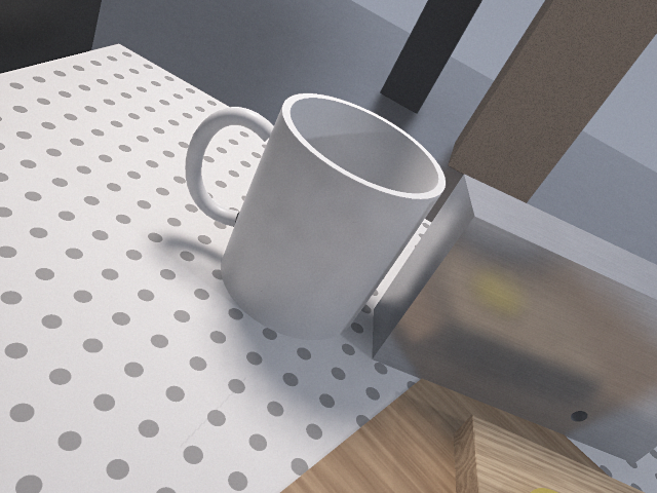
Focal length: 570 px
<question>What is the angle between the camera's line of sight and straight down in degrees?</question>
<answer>approx. 58°</answer>
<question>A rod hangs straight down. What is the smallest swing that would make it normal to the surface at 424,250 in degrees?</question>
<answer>approx. 90°</answer>
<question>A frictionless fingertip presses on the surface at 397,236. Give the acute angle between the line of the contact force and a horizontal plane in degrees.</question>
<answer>approx. 1°</answer>
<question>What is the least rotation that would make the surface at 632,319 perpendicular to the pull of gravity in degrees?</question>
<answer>approx. 90°</answer>
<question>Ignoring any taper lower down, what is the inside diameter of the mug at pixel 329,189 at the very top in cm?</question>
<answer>approx. 9.0 cm</answer>
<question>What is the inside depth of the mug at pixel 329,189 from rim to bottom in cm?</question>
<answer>approx. 10.5 cm</answer>
